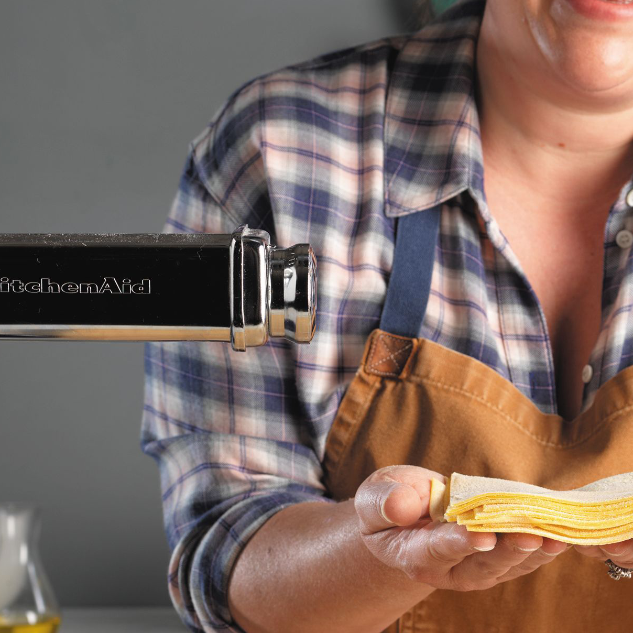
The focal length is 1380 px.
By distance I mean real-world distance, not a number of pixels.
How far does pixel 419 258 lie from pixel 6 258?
561mm

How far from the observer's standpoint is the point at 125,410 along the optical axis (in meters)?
2.41

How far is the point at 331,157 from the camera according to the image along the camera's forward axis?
1.21 m

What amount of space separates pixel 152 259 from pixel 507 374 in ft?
1.85

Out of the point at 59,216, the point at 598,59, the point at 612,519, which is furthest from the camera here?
the point at 59,216

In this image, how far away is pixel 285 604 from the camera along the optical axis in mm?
1032

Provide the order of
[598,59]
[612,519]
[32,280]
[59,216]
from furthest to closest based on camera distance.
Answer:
[59,216] > [598,59] > [612,519] > [32,280]

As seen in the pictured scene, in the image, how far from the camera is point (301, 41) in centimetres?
236

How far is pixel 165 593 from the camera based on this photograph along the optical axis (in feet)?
7.86

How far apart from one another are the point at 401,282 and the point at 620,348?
0.64 ft

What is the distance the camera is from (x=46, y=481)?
2.41m

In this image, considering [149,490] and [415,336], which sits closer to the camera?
[415,336]

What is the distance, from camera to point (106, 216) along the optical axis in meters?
2.39

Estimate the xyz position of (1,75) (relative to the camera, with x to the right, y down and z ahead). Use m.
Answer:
(-0.54, -0.41, 2.36)

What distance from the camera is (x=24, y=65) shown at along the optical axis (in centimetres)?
236

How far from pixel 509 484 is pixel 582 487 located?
0.48 feet

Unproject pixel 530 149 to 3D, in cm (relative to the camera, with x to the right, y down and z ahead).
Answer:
(19, -15, 125)

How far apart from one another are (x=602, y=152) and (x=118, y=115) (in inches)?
50.9

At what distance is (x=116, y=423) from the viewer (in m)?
2.40

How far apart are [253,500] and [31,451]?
1.37m

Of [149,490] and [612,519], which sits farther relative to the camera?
[149,490]

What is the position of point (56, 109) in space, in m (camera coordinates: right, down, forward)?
(-0.45, -0.36, 2.37)

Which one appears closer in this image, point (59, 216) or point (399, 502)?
point (399, 502)
